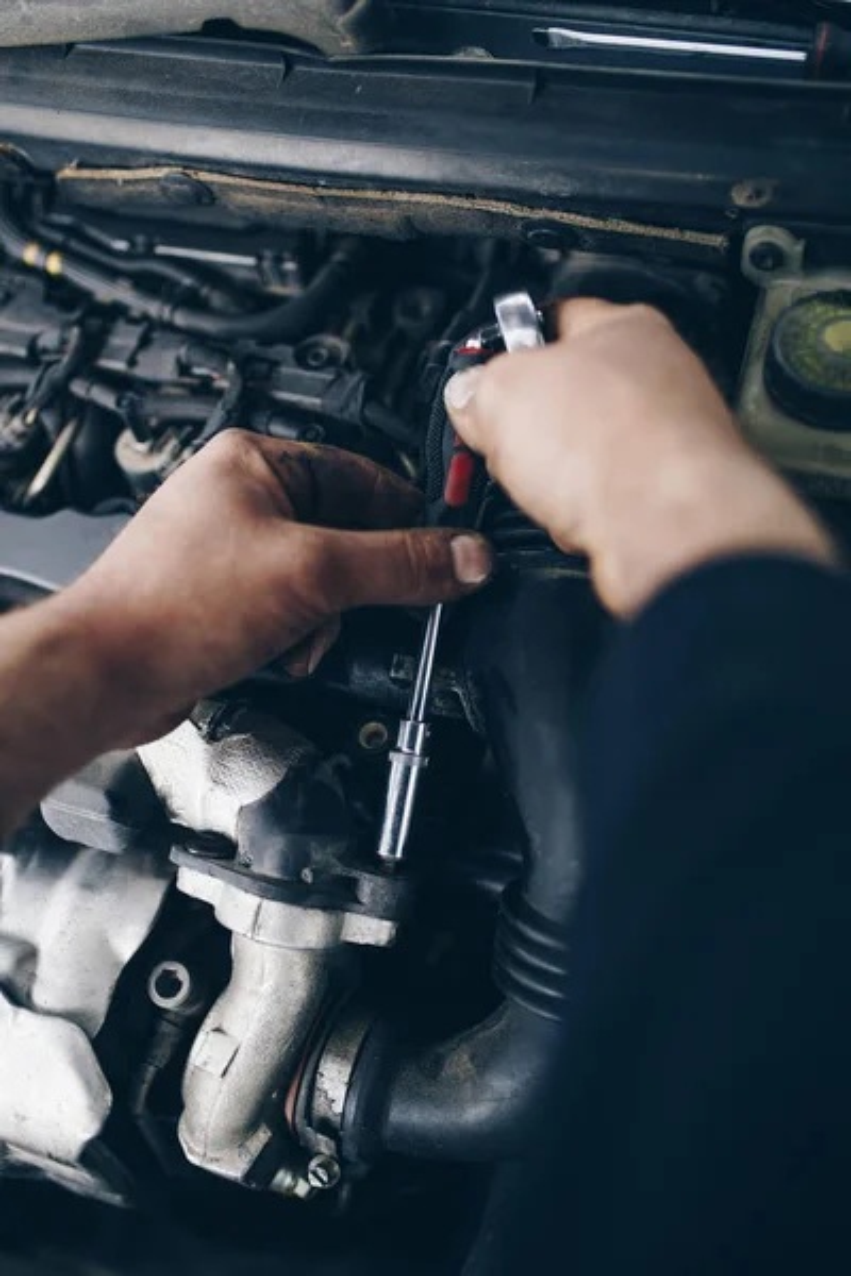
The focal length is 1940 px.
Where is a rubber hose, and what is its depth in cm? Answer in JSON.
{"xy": [537, 911], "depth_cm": 79.7}
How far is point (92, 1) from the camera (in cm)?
91.3
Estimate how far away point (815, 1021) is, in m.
0.540
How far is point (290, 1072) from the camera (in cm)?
84.5
